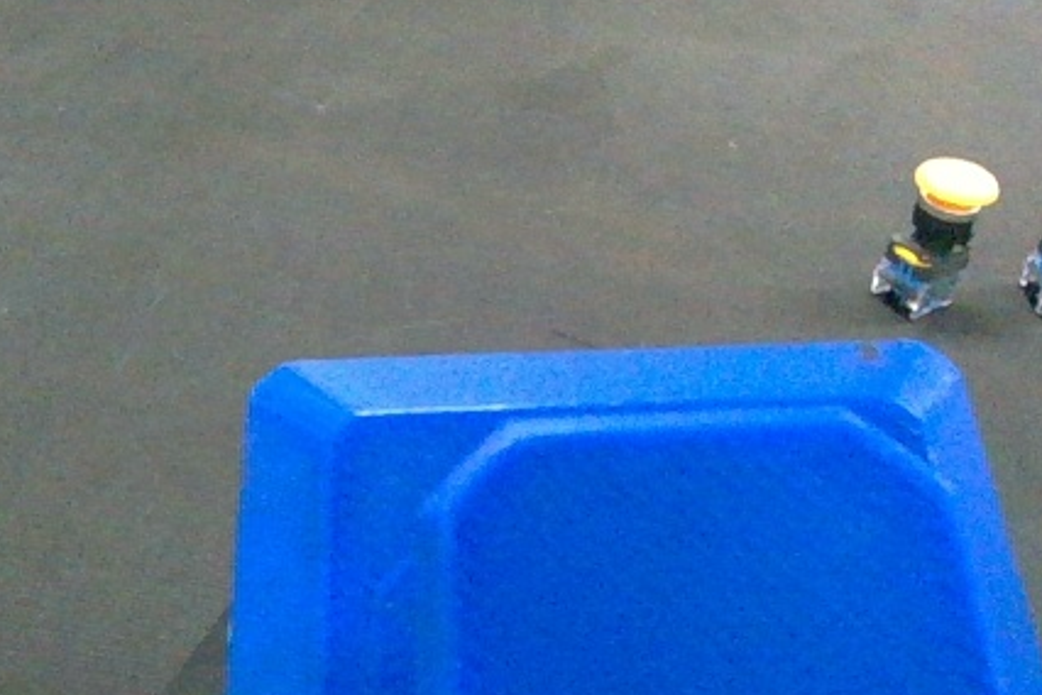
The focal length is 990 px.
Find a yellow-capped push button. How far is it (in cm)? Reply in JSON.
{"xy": [955, 184], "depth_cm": 48.1}
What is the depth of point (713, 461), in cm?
6.3
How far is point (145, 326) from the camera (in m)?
0.498
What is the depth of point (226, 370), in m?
0.476
